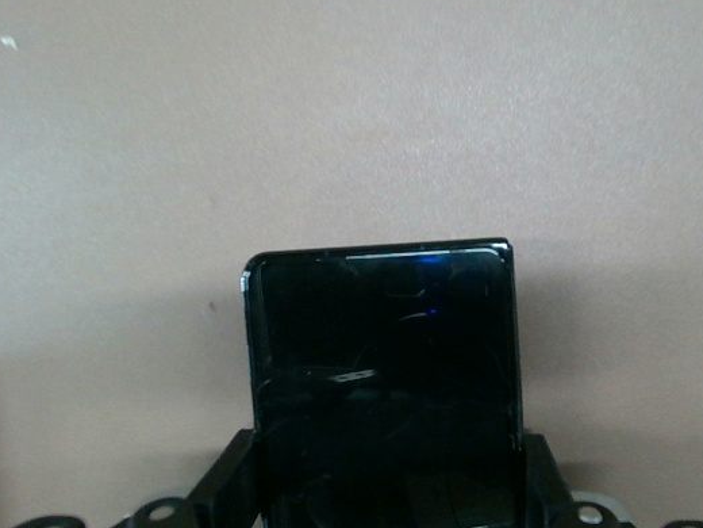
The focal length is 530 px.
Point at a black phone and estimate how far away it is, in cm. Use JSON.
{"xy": [385, 359], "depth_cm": 13.2}
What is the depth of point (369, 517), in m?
0.134
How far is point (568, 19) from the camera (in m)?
0.149
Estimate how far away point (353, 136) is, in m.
0.153
